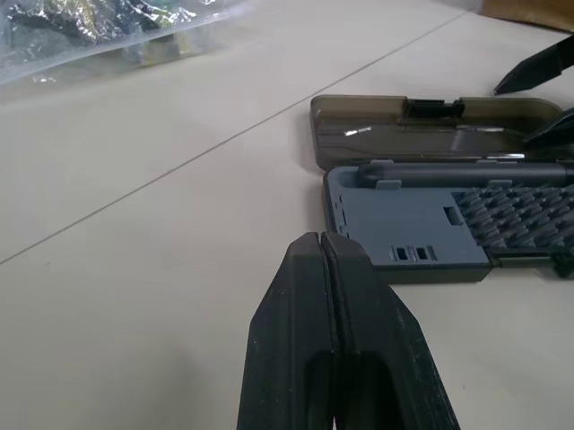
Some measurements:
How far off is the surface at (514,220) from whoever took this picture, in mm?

That's 194 mm.

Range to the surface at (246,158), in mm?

251 mm, roughly.

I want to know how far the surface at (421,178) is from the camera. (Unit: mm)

Roughly 209 mm from the viewpoint.

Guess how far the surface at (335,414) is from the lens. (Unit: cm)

Close to 6.3 cm.

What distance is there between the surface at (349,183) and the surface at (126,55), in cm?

Around 25.0 cm, point to point.

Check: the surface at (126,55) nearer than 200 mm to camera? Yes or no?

no

